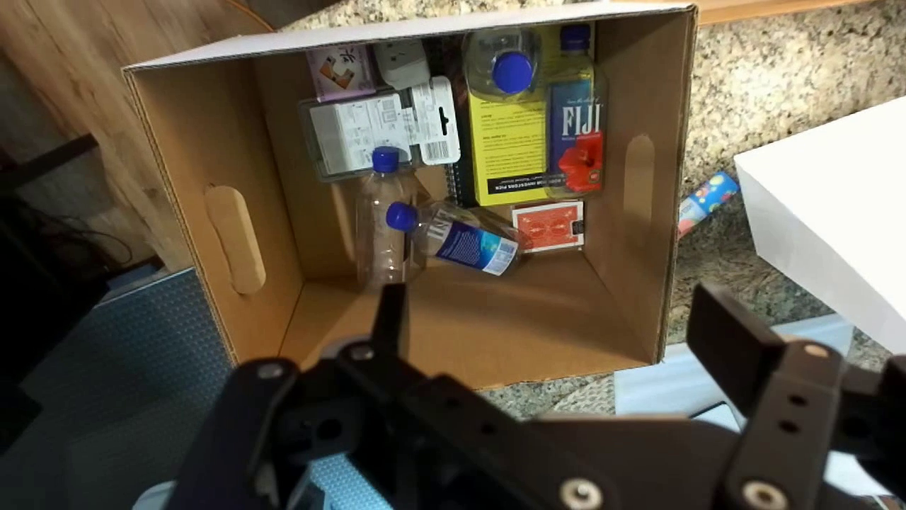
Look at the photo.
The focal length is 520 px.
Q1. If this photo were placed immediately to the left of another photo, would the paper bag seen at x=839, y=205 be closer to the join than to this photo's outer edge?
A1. yes

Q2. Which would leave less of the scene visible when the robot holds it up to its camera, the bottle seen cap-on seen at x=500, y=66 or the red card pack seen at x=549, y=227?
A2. the red card pack

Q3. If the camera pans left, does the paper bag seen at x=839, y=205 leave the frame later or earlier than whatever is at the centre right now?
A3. earlier

